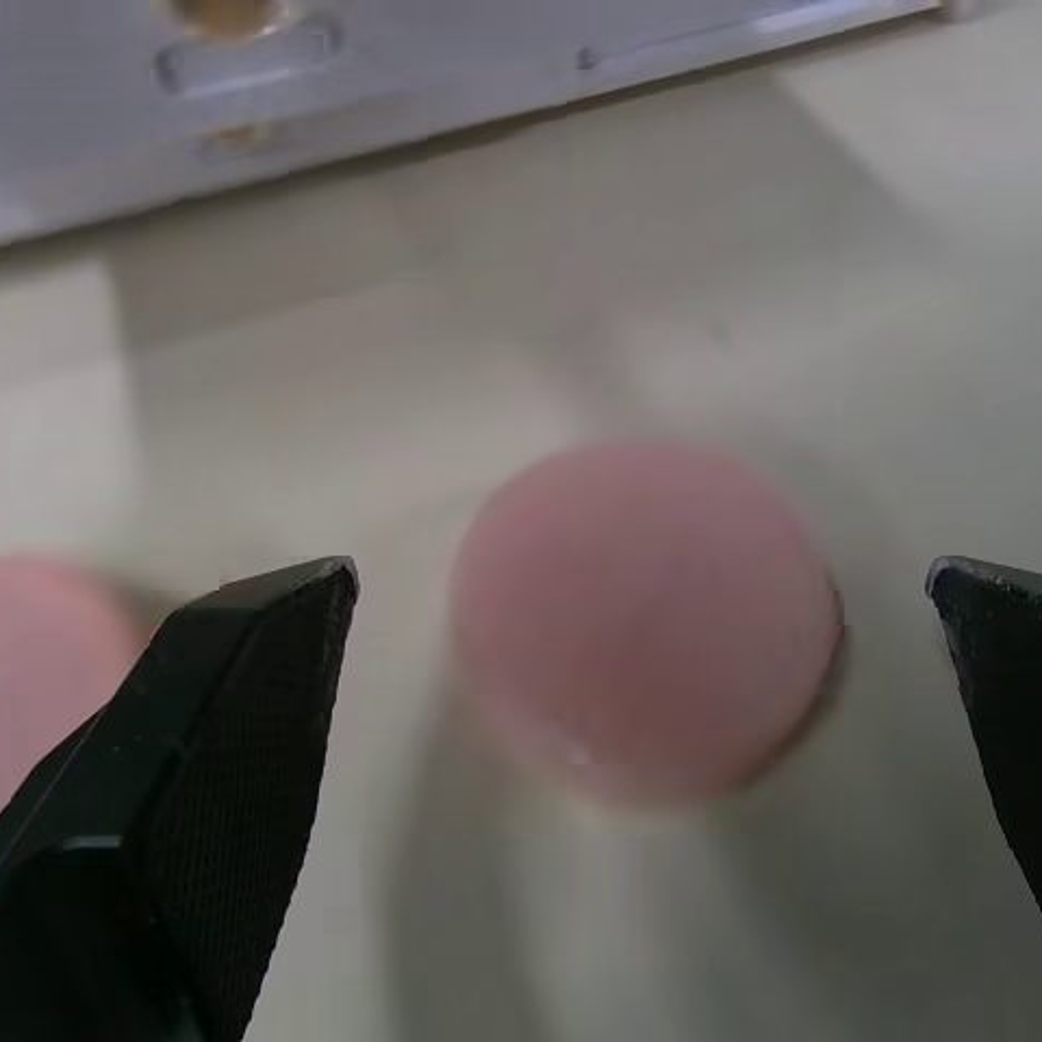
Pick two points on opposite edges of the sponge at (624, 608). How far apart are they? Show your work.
Actual size ≈ 5.7 cm
Edge pixels: (466, 532), (814, 700)
Size in the image = sqrt((814 - 466)^2 + (700 - 532)^2) = 386 px
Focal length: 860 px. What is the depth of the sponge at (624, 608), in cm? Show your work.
Depth = focal length * actual size / size in the image = 860 * 5.7 / 386 = 12.7 cm
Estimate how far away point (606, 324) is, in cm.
17.1
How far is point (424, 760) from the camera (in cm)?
11.8
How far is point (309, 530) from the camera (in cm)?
14.1
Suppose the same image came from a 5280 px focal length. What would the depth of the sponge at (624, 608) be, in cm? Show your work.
Depth = focal length * actual size / size in the image = 5280 * 5.7 / 386 = 78.0 cm
